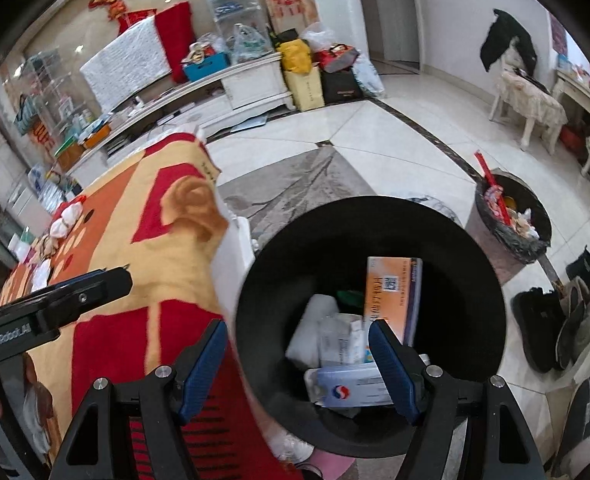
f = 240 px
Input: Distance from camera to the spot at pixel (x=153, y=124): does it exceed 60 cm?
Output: Yes
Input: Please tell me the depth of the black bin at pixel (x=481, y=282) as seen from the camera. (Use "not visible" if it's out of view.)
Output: About 14.6 cm
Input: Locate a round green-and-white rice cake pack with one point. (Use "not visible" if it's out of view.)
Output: not visible
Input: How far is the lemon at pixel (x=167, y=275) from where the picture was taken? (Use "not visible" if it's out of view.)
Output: not visible
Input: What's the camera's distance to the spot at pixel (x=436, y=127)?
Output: About 117.8 cm
